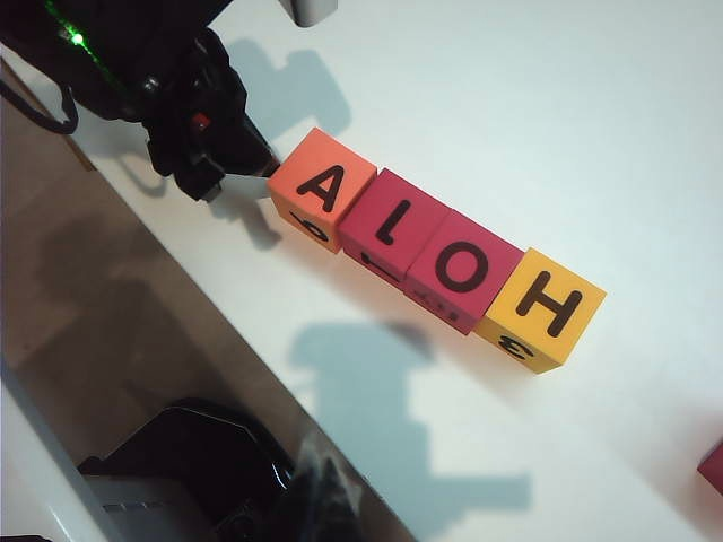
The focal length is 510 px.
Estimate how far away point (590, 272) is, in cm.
34.7
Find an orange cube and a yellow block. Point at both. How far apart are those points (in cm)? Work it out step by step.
Orange cube: at (322, 177), depth ≈ 31.7 cm
Yellow block: at (543, 307), depth ≈ 28.9 cm
Gap in the image plane ≈ 14.9 cm
Depth gap = 31.7 - 28.9 = 2.8 cm
Straight-line distance = √(gap in the image plane² + depth gap²) = √(14.9² + 2.8²) = 15.2 cm
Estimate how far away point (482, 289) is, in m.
0.293
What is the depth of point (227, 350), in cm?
106.9
